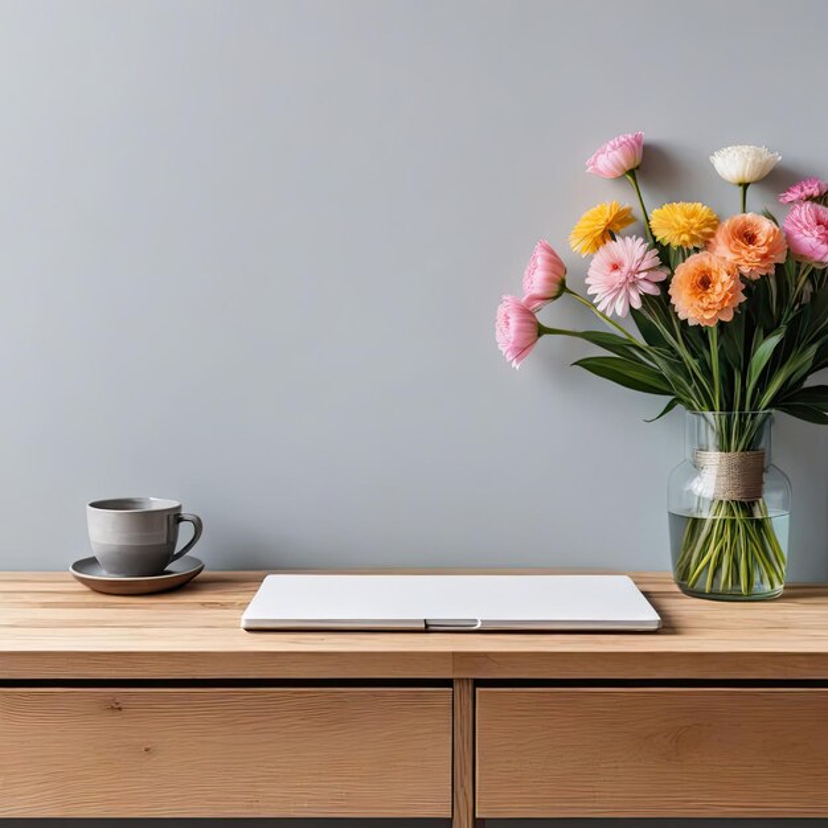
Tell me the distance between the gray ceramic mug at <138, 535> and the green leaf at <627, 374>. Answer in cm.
~48 cm
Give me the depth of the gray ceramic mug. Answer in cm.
About 134 cm.
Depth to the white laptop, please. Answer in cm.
I'd estimate 128 cm.
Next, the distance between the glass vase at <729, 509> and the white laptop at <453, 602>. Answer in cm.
That's roughly 27 cm.
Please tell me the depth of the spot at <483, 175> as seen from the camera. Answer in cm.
Somewhere near 144 cm.
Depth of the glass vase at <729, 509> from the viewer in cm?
Looks like 133 cm.
